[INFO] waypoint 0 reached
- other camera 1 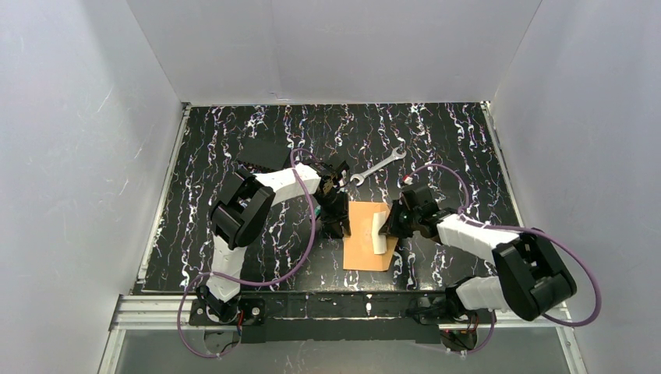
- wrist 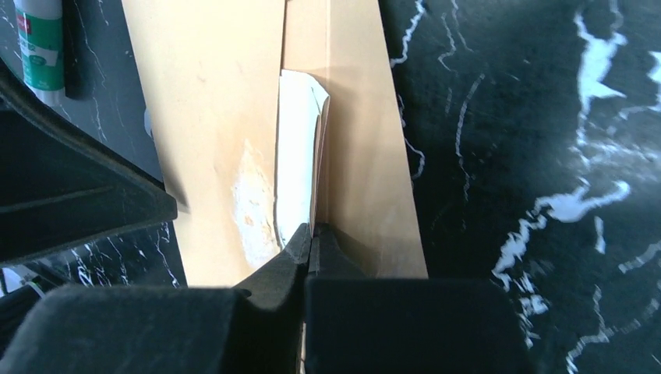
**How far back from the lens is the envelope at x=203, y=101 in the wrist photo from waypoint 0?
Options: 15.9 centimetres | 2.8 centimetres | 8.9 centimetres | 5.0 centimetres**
15.9 centimetres

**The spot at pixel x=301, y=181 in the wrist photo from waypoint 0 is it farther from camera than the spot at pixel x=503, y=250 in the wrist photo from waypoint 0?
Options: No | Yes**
Yes

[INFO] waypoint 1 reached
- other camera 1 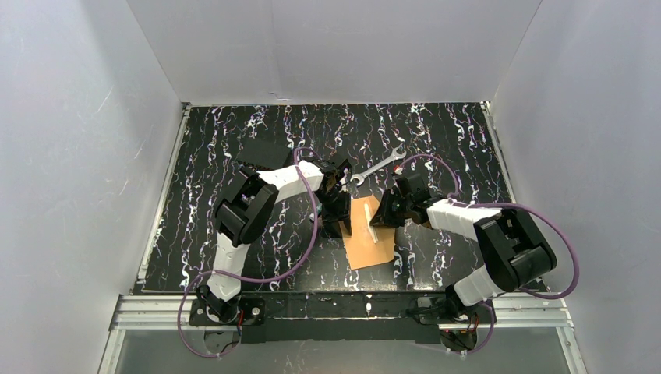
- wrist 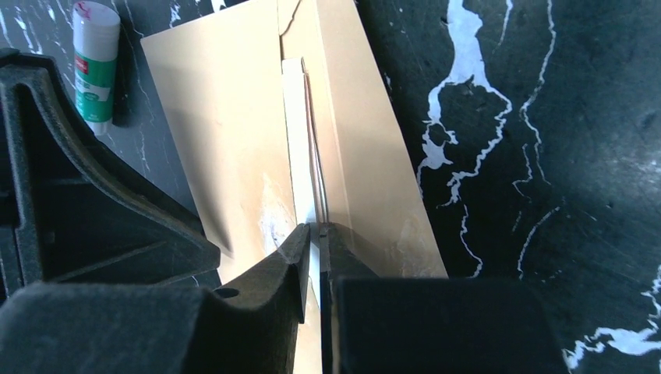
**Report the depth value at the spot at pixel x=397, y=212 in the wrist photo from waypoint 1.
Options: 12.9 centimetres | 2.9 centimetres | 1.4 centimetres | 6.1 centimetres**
12.9 centimetres

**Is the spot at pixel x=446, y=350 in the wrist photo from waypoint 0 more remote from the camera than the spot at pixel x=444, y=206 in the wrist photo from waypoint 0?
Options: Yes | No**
No

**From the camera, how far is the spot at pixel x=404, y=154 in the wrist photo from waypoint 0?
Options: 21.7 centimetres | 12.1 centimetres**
12.1 centimetres

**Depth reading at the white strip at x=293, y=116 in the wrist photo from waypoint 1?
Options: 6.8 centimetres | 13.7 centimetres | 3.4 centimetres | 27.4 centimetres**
13.7 centimetres

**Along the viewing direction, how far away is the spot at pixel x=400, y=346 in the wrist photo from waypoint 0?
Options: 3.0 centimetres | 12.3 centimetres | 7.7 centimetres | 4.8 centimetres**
3.0 centimetres

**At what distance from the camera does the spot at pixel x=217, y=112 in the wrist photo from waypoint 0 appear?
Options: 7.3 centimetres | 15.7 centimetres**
15.7 centimetres

